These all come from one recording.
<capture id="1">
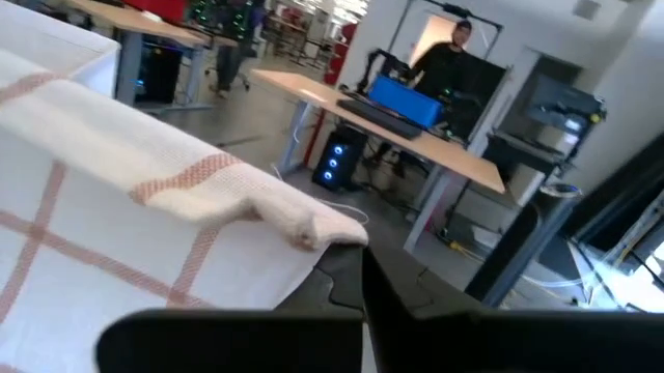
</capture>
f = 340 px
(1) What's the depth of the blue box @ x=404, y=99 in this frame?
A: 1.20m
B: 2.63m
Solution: B
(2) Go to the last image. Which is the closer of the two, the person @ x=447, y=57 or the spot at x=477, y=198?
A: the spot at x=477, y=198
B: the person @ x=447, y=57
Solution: B
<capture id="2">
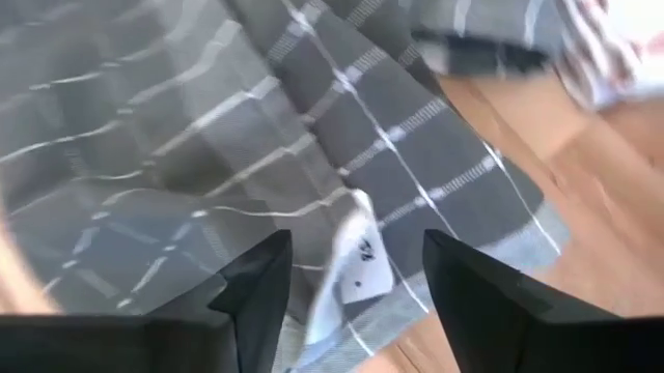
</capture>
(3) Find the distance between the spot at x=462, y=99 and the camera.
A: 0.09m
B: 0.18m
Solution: B
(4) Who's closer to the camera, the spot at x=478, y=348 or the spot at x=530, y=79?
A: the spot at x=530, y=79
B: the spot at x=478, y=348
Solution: B
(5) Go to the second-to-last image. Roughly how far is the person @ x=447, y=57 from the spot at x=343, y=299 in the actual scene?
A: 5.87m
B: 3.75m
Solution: B
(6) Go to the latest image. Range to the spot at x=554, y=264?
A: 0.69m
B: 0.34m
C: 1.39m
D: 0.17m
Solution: D
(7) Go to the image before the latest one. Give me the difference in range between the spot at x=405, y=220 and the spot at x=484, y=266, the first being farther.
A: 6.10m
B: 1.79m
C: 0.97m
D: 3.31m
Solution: B
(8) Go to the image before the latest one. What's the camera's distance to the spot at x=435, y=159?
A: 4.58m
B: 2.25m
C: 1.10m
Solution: B
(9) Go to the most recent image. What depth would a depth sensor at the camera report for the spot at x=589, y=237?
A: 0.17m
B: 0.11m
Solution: A
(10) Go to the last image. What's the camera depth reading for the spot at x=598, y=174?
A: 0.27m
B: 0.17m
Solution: B
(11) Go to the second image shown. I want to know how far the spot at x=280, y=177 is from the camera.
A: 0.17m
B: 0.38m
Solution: A
